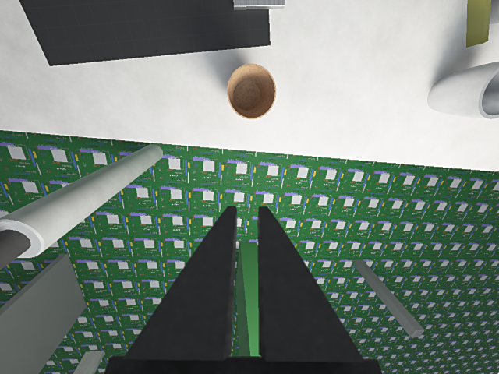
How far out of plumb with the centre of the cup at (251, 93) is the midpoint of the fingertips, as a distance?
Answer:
around 81mm
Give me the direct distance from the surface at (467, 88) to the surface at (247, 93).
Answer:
around 327mm
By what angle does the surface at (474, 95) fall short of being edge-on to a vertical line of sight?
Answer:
around 1°
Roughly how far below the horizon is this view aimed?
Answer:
around 66°
